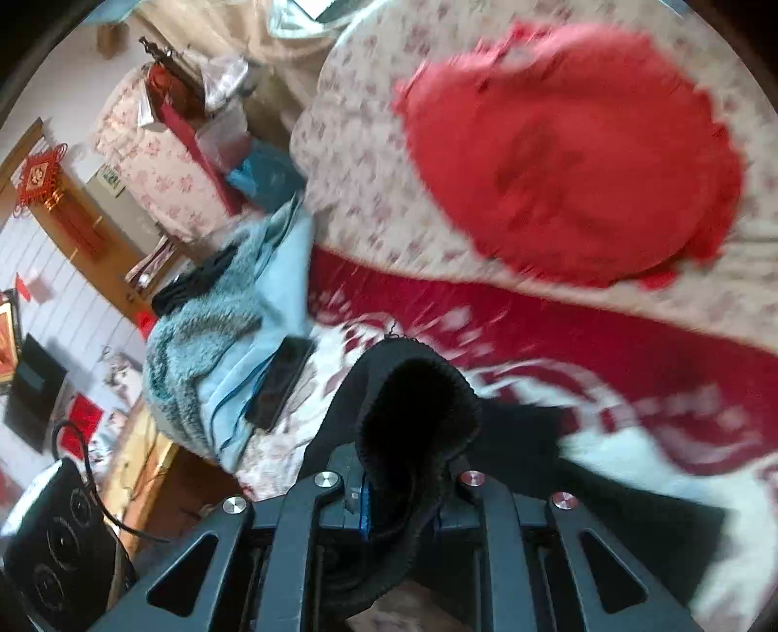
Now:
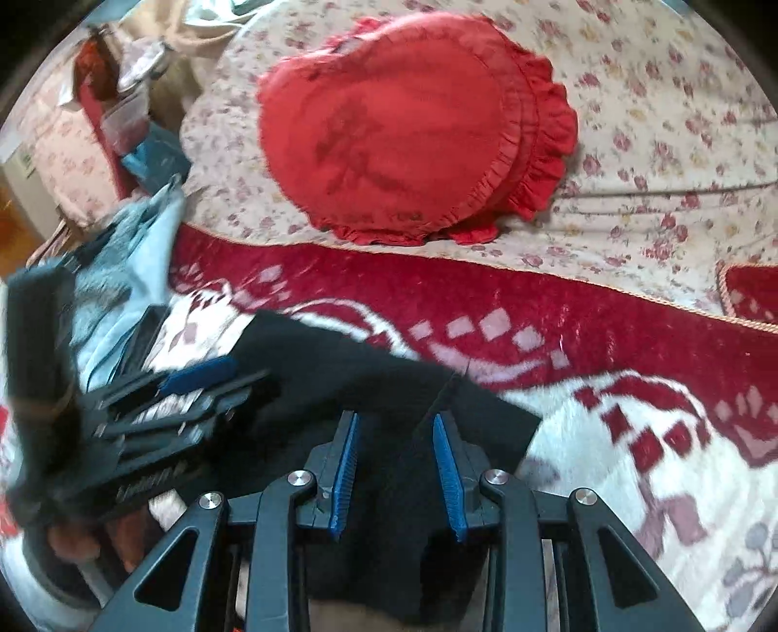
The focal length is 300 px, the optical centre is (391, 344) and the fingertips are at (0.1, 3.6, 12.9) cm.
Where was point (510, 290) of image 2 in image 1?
[715, 361]
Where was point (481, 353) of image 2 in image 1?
[700, 434]
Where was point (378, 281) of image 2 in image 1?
[593, 342]
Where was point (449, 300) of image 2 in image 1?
[668, 371]
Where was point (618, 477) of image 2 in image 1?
out of view
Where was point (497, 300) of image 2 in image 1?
[707, 373]
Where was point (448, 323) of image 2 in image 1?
[671, 398]
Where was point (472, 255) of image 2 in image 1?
[664, 308]
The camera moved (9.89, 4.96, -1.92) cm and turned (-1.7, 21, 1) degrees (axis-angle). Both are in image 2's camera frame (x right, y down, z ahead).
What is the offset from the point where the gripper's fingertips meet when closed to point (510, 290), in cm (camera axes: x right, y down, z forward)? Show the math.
Match in image 1: (715, 361)
Lens distortion: too large to triangulate
Estimated depth ≈ 24.0 cm
Right of the camera ≈ 10.3 cm
Down from the camera ≈ -4.6 cm
Offset = (right, down, depth) - fingertips = (10.3, -4.6, 24.0) - (0.1, 3.6, 12.9) = (10.2, -8.2, 11.1) cm
Is that point where the fingertips would close? no
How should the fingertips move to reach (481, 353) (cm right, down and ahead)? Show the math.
Match in image 1: (700, 434)
Lens distortion: too large to triangulate
Estimated depth ≈ 20.9 cm
Right of the camera ≈ 6.5 cm
Down from the camera ≈ 0.7 cm
Offset = (right, down, depth) - fingertips = (6.5, 0.7, 20.9) - (0.1, 3.6, 12.9) = (6.4, -2.9, 8.0) cm
Is that point where the fingertips would close? no
